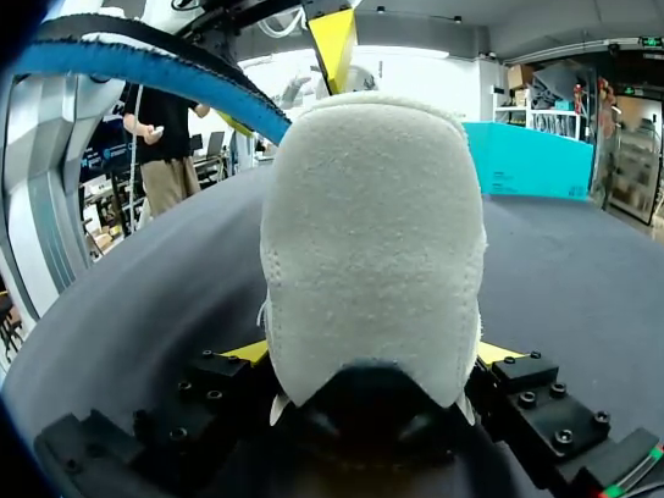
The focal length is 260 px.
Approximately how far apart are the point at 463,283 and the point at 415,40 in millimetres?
5360

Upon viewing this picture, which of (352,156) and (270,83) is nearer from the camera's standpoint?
(352,156)

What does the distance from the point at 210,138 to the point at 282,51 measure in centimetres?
326.5

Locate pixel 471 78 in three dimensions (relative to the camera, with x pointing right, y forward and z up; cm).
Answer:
(258.6, 366.1, 339.7)

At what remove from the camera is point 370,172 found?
2.37 inches

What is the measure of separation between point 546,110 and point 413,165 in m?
4.040

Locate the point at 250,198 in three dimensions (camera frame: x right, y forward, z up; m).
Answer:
(-0.160, 0.478, 0.097)

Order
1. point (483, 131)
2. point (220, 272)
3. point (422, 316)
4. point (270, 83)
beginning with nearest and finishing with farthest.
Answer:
point (422, 316)
point (220, 272)
point (483, 131)
point (270, 83)

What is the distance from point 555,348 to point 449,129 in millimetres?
146

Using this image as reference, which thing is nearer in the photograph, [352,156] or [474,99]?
[352,156]

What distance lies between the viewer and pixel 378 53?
372.2 cm

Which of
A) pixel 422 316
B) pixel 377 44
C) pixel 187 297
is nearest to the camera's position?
pixel 422 316

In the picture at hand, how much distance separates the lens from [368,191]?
6.1 cm

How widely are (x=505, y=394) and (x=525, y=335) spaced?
96mm

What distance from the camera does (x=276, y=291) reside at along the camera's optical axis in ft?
0.221

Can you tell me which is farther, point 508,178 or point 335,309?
point 508,178

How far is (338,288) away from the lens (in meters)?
0.062

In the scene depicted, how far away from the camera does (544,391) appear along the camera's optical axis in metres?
0.048

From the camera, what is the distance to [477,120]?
392.4cm

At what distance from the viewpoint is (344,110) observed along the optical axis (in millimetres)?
61

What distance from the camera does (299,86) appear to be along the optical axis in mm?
1398

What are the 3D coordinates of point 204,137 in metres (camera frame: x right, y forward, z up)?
(-2.794, 4.606, 2.309)
